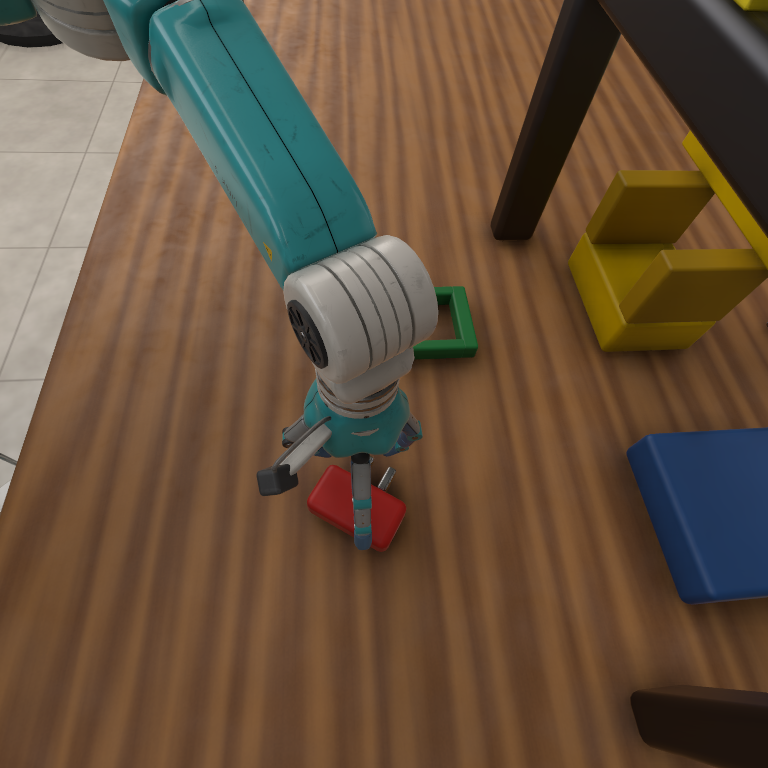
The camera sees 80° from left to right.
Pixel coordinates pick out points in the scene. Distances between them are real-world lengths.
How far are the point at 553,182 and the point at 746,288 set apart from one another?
253 mm

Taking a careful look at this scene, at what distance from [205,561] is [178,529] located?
0.139ft

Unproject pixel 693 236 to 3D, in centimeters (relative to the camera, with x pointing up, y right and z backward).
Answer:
(22.9, 48.1, -71.5)

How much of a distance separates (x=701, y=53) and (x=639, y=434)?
373 mm

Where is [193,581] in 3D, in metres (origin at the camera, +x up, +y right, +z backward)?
(-0.182, -0.175, -0.423)

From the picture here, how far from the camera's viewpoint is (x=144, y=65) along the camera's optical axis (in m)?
0.28

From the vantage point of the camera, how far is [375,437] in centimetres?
34.8

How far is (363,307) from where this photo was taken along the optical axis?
0.764 feet

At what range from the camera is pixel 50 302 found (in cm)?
164.4

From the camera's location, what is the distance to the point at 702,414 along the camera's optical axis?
0.55 metres

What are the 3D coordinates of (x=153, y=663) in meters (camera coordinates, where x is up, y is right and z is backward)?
(-0.236, -0.195, -0.389)

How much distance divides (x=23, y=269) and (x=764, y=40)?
7.028 ft

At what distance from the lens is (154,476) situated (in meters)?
0.47

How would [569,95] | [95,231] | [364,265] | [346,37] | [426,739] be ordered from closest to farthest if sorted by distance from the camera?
[364,265]
[426,739]
[569,95]
[95,231]
[346,37]

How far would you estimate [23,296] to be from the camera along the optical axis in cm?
164.9

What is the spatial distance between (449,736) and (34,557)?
400mm

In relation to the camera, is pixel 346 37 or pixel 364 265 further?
pixel 346 37

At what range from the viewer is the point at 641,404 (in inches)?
21.75

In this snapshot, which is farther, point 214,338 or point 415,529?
point 214,338

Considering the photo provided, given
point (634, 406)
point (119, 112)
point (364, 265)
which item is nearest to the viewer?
point (364, 265)

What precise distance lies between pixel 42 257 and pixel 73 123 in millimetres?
882

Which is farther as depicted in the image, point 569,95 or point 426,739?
point 569,95

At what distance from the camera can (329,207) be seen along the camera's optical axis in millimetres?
249
